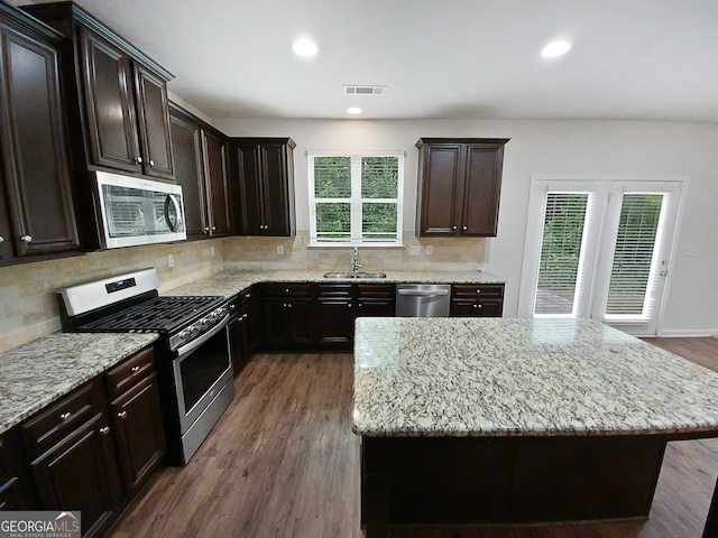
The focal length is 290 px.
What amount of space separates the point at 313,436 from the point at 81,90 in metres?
2.51

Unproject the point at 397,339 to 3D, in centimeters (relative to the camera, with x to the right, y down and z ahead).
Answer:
(23, 41, 167)

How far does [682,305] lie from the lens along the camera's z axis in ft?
12.7

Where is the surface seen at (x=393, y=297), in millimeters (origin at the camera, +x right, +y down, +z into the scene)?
(393, 328, 3273)

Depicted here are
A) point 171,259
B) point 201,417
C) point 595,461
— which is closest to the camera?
point 595,461

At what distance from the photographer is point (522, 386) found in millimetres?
1169

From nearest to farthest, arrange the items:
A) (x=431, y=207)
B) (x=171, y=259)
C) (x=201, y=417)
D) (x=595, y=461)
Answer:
1. (x=595, y=461)
2. (x=201, y=417)
3. (x=171, y=259)
4. (x=431, y=207)

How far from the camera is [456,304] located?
3.28 metres

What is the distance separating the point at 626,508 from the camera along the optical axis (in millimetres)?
1444

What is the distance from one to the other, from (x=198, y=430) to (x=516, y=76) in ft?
12.2

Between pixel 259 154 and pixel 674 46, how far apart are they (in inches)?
141

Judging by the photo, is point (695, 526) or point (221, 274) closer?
point (695, 526)

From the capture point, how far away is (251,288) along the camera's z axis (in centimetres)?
315

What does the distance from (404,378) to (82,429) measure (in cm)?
143

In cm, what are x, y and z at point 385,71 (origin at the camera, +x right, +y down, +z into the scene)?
(22, -164, 236)

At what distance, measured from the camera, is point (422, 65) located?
2260mm

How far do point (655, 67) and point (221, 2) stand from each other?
3191mm

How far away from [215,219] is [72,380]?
83.2 inches

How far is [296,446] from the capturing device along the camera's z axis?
2.02 metres

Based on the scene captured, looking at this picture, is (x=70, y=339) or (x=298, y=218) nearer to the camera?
(x=70, y=339)

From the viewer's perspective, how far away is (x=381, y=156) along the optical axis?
3.62 metres

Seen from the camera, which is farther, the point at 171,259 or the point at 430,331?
the point at 171,259

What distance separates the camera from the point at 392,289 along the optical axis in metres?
3.27
